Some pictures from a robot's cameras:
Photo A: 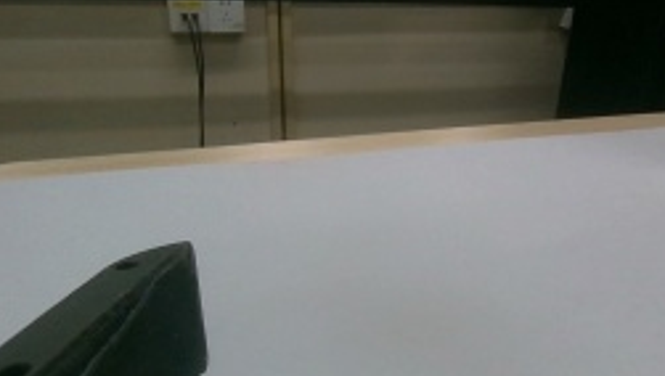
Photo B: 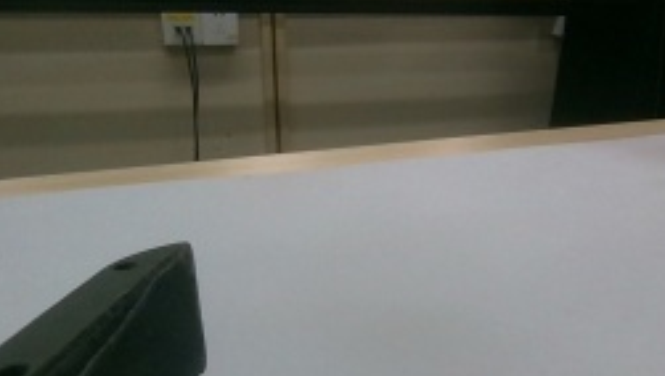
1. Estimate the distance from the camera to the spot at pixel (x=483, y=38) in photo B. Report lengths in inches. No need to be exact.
68 in
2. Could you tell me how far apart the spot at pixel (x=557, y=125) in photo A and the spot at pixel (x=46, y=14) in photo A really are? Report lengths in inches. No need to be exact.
46 in
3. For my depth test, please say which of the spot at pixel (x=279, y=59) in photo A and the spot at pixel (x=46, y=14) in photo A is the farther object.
the spot at pixel (x=279, y=59) in photo A
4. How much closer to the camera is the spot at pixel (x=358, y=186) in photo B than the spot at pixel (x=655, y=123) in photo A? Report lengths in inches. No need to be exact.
7 in
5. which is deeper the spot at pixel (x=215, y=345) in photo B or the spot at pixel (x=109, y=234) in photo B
the spot at pixel (x=109, y=234) in photo B
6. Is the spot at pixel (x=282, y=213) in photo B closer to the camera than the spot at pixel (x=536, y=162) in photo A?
yes
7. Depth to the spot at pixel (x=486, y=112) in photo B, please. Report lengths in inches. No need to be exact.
73 in
